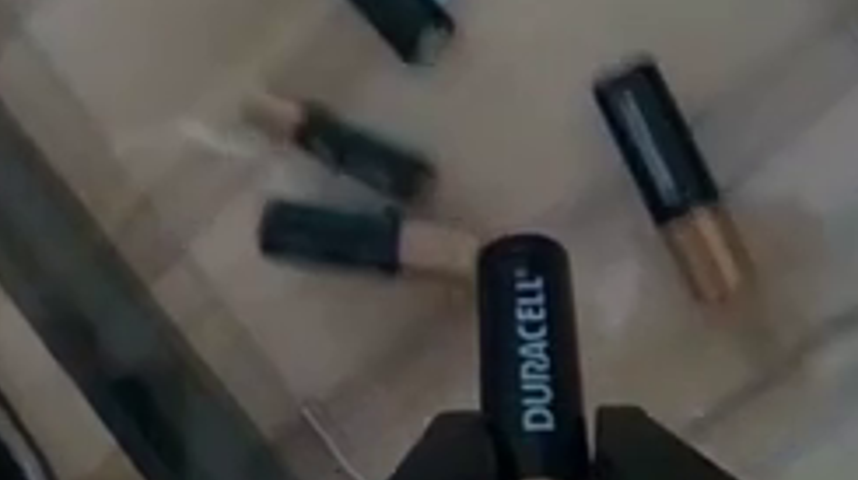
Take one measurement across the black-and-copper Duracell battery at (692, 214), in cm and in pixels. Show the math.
Real span ≈ 4.9 cm
Edges: (620, 71), (733, 296)
Span in pixels = sqrt((733 - 620)^2 + (296 - 71)^2) = 252 px
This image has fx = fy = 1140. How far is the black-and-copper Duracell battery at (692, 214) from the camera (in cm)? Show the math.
Distance from the camera = focal length * real span / span in pixels = 1140 * 4.9 / 252 = 22.2 cm
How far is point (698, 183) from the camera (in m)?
0.222
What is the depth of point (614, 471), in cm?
9.0
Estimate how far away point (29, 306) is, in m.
0.266
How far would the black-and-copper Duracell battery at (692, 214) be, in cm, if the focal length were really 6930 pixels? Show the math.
Distance from the camera = focal length * real span / span in pixels = 6930 * 4.9 / 252 = 134.8 cm
